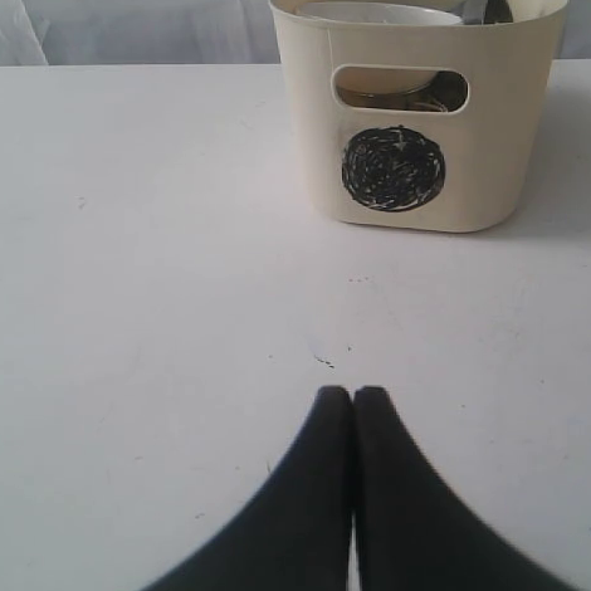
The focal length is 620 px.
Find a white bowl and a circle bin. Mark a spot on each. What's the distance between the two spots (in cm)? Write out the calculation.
White bowl: pixel (380, 81), depth ≈ 37.9 cm
Circle bin: pixel (439, 171), depth ≈ 38.5 cm
Offset in the image plane ≈ 6.6 cm
Depth offset = 38.5 - 37.9 = 0.6 cm
Total distance = √(offset in the image plane² + depth offset²) = √(6.6² + 0.6²) = 6.6 cm
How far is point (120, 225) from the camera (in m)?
0.449
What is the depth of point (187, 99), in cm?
62.5
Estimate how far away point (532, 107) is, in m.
0.368
